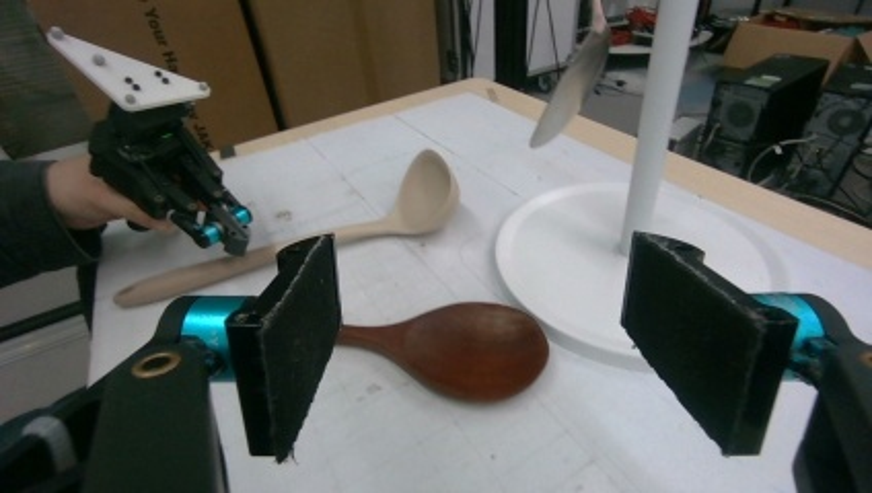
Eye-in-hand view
Based on the photo, the length of the wooden spoon at (x=469, y=346) is estimated at 10.8 cm.
